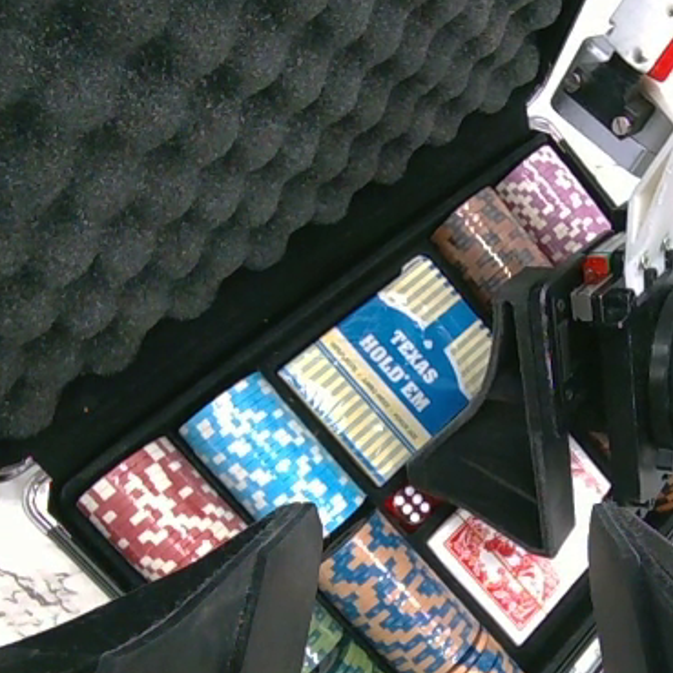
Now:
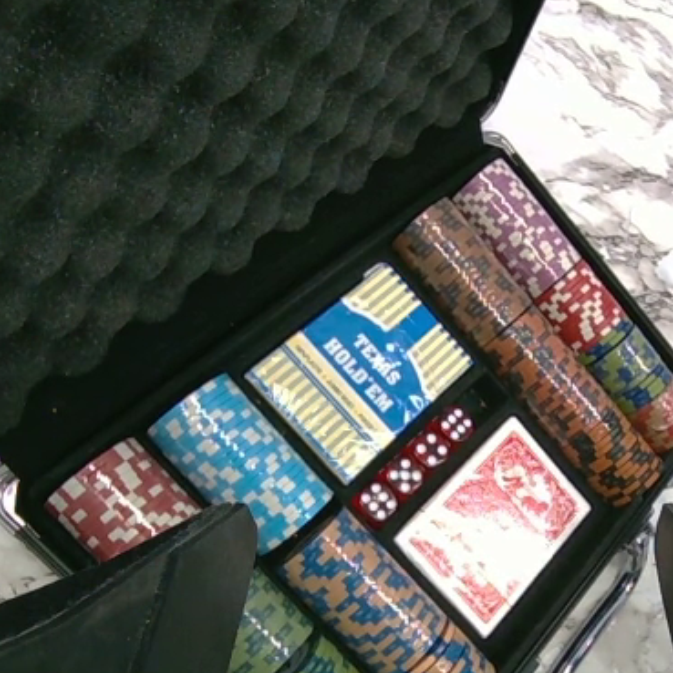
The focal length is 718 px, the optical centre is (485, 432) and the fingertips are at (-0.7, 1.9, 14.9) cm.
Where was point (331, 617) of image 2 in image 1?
[361, 623]
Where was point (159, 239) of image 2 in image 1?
[189, 237]
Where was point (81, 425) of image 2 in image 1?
[112, 425]
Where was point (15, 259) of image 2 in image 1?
[39, 263]
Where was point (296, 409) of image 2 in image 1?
[330, 408]
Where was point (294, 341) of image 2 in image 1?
[329, 338]
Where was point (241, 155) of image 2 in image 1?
[273, 149]
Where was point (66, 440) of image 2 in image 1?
[97, 439]
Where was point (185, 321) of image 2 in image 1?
[217, 318]
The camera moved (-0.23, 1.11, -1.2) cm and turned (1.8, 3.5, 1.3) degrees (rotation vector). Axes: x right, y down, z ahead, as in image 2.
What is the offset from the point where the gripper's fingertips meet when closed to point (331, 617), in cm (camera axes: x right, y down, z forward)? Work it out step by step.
In image 1: (361, 623)
Lens distortion: small
Without the rotation = (361, 623) rotated by (-1.8, -3.5, -1.3) degrees = (319, 653)
Shift in y = 653 - 617 = 36 px
Pixels from centre = 653 - 432 = 221 px
Depth = (focal length * move down - pixels from centre * move ahead) / shift = (718 * 1.11 - 221 * (-1.2)) / 36 = (796.98 - (-265.2)) / 36 = 1062.18 / 36 = 29.5 cm
Right of the camera = (x - centre x) * depth / focal length = (331 - 485) * 29.5 / 718 = -6.3 cm
Down from the camera = (y - centre y) * depth / focal length = (617 - 432) * 29.5 / 718 = 7.6 cm
From the fingertips = (right, down, depth) - fingertips = (-6.3, 7.6, 29.5) - (-0.7, 1.9, 14.9) = (-5.6, 5.7, 14.6) cm
Between the fingers? no
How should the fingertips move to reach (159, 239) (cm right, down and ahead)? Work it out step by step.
In image 1: (189, 237)
Lens distortion: small
Without the rotation = (189, 237) rotated by (-1.8, -3.5, -1.3) degrees = (135, 263)
Shift in x = 135 - 159 = -24 px
Pixels from centre = 135 - 485 = -350 px
Depth = (focal length * move right - pixels from centre * move ahead) / shift = (718 * (-0.23) - (-350) * (-1.2)) / (-24) = (-165.14 - 420) / (-24) = -585.14 / (-24) = 24.4 cm
Right of the camera = (x - centre x) * depth / focal length = (159 - 485) * 24.4 / 718 = -11.1 cm
Down from the camera = (y - centre y) * depth / focal length = (239 - 432) * 24.4 / 718 = -6.6 cm
From the fingertips = (right, down, depth) - fingertips = (-11.1, -6.6, 24.4) - (-0.7, 1.9, 14.9) = (-10.4, -8.5, 9.5) cm
Between the fingers? no
